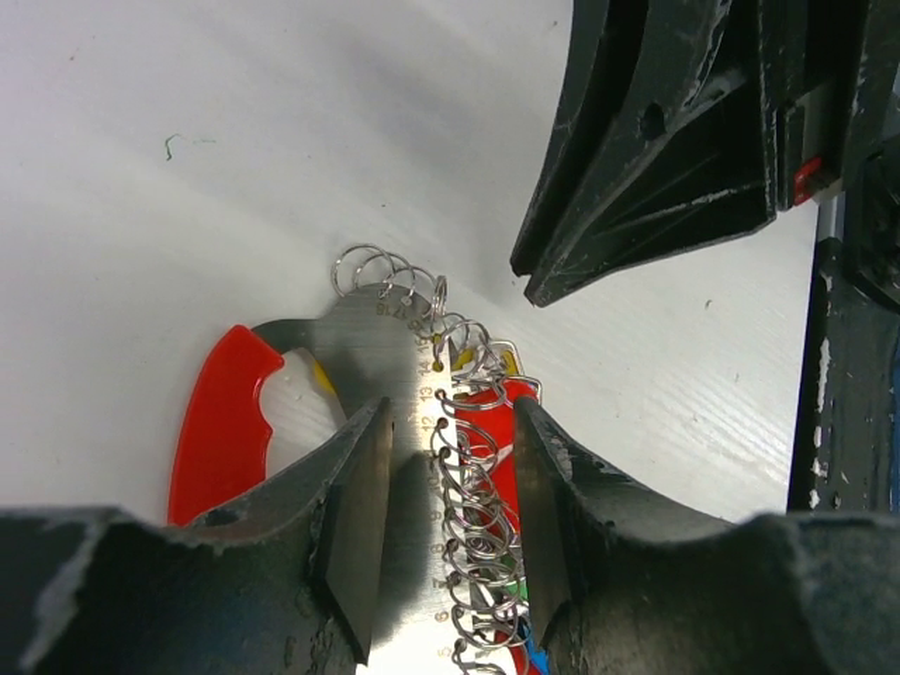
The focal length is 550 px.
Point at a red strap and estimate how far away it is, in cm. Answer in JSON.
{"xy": [222, 443], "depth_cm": 16.4}
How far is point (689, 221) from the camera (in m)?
0.177
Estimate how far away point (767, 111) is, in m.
0.127
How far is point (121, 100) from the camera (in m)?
0.184
